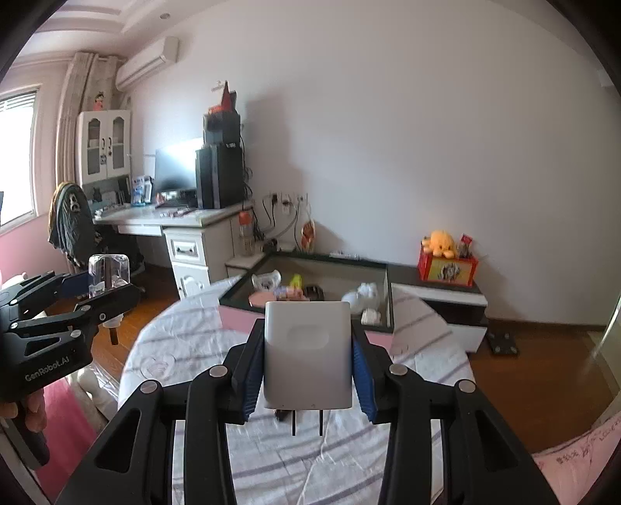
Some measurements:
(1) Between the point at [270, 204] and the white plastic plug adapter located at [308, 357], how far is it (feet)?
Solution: Estimated: 4.9 feet.
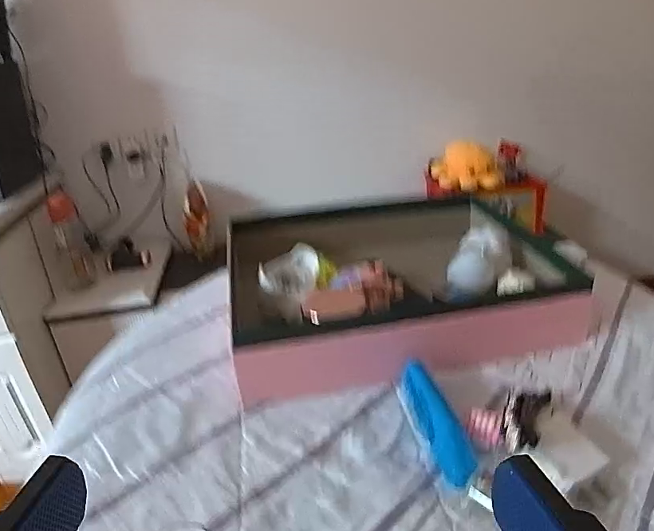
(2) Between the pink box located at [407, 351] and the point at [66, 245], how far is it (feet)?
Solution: Estimated: 3.5 feet.
